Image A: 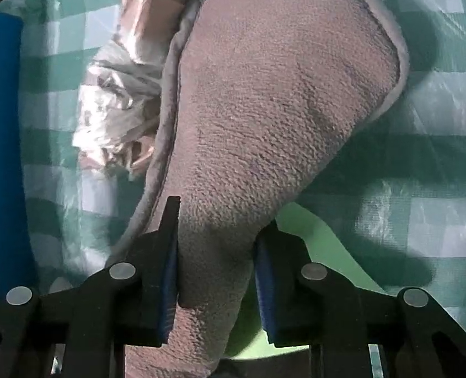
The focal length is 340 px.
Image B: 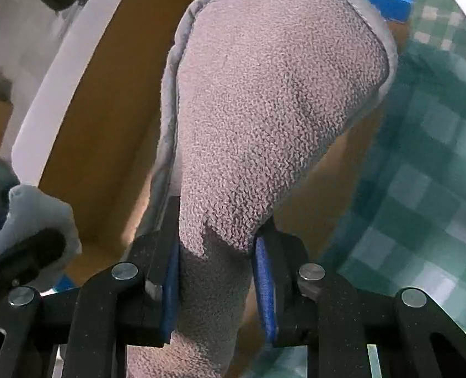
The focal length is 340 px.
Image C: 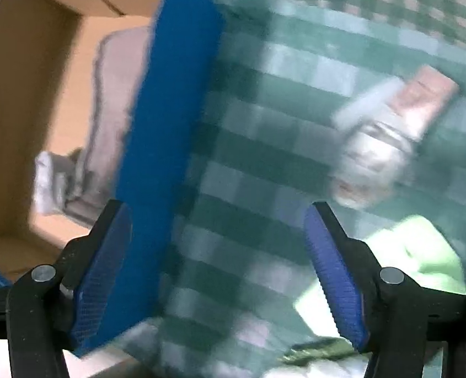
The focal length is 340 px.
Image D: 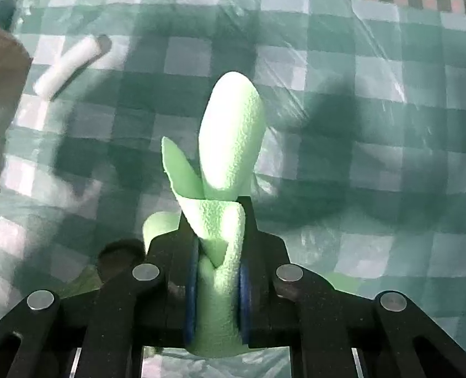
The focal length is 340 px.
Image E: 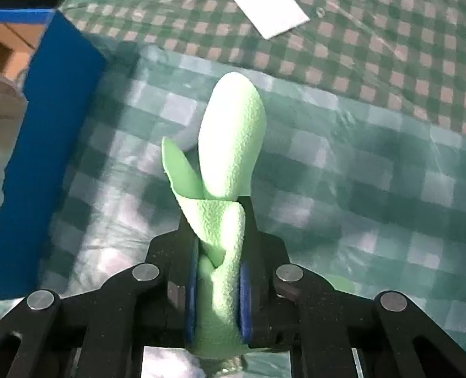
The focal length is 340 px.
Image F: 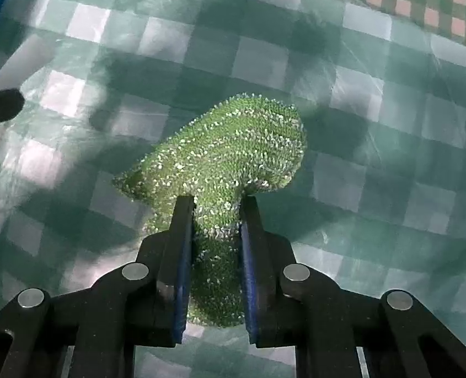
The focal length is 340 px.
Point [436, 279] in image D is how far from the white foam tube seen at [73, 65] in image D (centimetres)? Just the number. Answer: 31.3
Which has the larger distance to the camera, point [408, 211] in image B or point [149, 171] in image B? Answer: point [149, 171] in image B
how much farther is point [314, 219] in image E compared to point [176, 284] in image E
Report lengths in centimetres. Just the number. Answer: 22.6
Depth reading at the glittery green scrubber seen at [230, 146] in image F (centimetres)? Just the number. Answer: 10.9
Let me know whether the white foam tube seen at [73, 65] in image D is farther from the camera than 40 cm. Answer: no
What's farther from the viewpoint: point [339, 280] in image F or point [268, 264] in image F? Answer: point [339, 280] in image F
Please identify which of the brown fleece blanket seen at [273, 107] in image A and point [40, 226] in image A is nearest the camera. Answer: brown fleece blanket seen at [273, 107] in image A
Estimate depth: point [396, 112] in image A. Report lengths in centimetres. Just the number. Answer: 14.2
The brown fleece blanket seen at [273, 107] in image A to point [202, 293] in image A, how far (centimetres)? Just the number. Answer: 6.4
